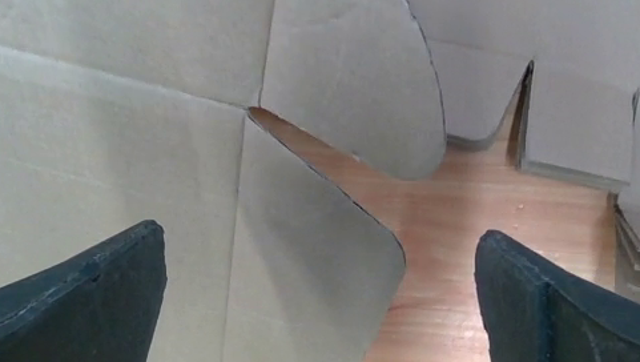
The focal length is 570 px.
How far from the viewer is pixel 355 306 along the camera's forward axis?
0.609 feet

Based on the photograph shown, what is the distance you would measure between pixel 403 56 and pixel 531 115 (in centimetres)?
18.1

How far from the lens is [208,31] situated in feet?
0.47

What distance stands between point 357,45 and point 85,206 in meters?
0.12

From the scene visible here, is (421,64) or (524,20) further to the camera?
(524,20)

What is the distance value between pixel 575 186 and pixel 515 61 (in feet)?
0.25

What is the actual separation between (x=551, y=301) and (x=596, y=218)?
0.801 feet

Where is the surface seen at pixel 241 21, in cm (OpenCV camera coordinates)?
(-1.9, -3.9, 14.1)

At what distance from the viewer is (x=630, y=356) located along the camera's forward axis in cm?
6.6

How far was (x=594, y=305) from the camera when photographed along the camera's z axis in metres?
0.09

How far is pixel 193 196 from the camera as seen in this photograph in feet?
0.60

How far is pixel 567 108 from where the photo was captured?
0.29 metres

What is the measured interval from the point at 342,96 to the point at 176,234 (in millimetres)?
86

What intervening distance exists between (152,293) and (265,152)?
0.05 meters

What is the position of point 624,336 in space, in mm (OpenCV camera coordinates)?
(40, 20, 74)

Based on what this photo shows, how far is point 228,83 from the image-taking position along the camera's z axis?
15.3 centimetres

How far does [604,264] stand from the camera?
30.5 cm

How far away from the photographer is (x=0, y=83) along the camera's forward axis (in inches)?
6.72

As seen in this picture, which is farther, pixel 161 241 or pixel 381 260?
pixel 381 260

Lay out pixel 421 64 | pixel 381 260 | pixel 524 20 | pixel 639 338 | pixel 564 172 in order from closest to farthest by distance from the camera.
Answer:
pixel 639 338 < pixel 421 64 < pixel 381 260 < pixel 564 172 < pixel 524 20

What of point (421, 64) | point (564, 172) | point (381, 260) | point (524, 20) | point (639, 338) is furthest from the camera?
point (524, 20)

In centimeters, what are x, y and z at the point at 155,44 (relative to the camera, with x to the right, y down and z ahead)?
(-4.3, -3.6, 15.1)

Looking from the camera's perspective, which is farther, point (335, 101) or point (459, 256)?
point (459, 256)
